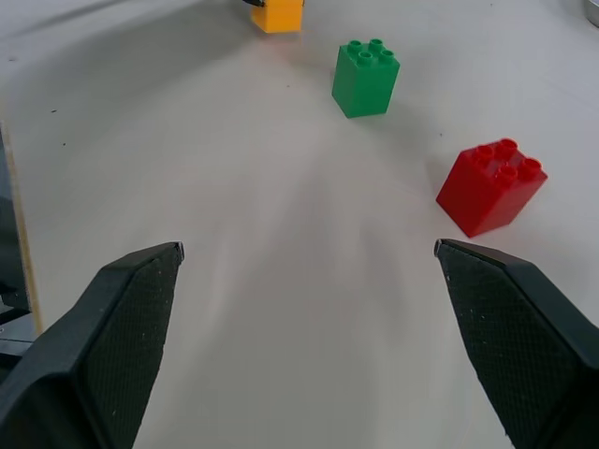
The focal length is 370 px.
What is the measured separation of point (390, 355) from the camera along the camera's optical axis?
157mm

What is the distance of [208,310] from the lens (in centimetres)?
16.7

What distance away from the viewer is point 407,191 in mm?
225

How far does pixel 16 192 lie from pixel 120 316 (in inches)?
7.26

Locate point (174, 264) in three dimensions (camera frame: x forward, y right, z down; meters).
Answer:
(0.096, -0.031, 0.011)

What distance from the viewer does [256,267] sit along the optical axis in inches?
7.21

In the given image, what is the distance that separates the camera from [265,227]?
0.651 feet

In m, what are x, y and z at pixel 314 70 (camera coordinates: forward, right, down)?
(0.302, 0.017, -0.125)

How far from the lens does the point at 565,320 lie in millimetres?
62

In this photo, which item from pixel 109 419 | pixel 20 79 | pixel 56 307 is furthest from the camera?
pixel 20 79

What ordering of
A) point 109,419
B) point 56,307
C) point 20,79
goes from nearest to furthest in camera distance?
point 109,419 → point 56,307 → point 20,79

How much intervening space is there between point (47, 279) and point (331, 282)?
0.436 ft

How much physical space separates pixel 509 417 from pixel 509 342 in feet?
0.047

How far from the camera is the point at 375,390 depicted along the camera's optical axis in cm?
14.9

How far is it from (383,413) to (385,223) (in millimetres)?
100

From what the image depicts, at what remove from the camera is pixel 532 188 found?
182 millimetres

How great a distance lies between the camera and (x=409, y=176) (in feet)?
0.763

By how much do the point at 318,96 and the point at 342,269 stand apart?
0.503 feet

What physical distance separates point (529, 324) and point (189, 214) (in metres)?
0.166

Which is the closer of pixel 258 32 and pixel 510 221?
pixel 510 221

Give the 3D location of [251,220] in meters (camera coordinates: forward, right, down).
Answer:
(0.200, -0.023, -0.002)

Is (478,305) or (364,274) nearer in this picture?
(478,305)

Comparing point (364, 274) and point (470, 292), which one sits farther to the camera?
point (364, 274)
